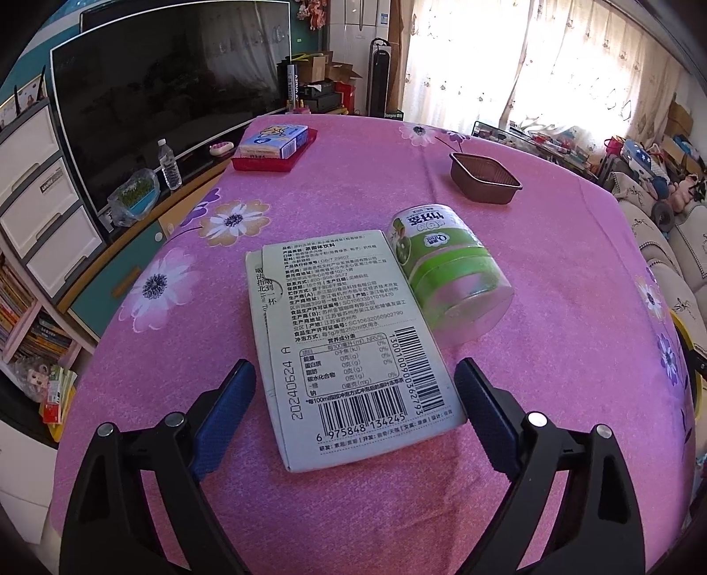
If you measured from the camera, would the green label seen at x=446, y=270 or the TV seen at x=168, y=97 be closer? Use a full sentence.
Measured from the camera, the closer of the green label seen at x=446, y=270 and the TV seen at x=168, y=97 is the green label.
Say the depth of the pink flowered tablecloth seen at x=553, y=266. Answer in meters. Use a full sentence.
The camera sees the pink flowered tablecloth seen at x=553, y=266 at a depth of 0.193 meters.
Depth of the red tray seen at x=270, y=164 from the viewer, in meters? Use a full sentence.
The camera is separated from the red tray seen at x=270, y=164 by 0.256 meters.
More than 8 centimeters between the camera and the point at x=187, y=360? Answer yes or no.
yes
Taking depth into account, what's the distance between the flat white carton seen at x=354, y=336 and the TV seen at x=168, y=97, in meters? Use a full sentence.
A string stretched from the flat white carton seen at x=354, y=336 to the TV seen at x=168, y=97 would measure 1.489 meters.
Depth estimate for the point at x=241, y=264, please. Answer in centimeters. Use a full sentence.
The z-distance from the camera to the point at x=241, y=264 is 17.8 centimeters.
